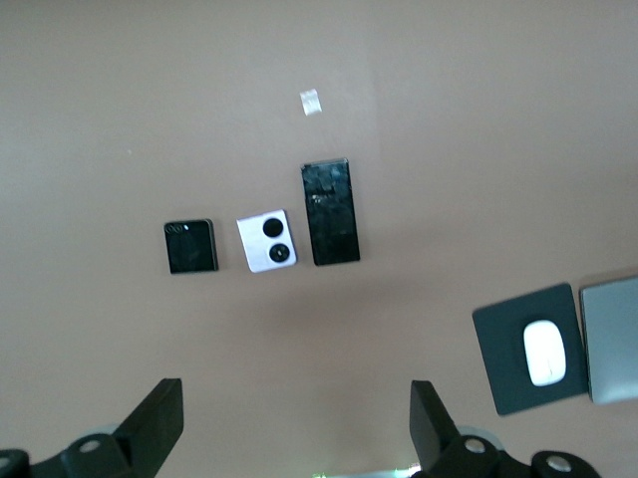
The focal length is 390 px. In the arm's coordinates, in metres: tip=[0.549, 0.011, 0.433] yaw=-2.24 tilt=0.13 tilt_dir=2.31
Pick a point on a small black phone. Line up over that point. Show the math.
Small black phone: at (326, 178)
Going straight down, the gripper lands at: (321, 222)
Offset right in the image ≈ 0.008 m
Offset up in the image ≈ 0.065 m
Image right, in the arm's axes = (cos(yaw), sin(yaw)) = (cos(-2.24), sin(-2.24)) = (-0.620, -0.784)
Image up, in the arm's axes = (-sin(yaw), cos(yaw)) = (0.784, -0.620)
Move = offset right × image right + offset up × image up = 0.008 × (-0.620, -0.784) + 0.065 × (0.784, -0.620) = (0.046, -0.047) m
New position = tip + move = (0.549, 0.011) + (0.046, -0.047) = (0.595, -0.036) m
Distance to move = √(0.046² + (-0.047)²) = 0.066 m
Already lined up (within 0.02 m)? 0.066 ≥ 0.02, so no
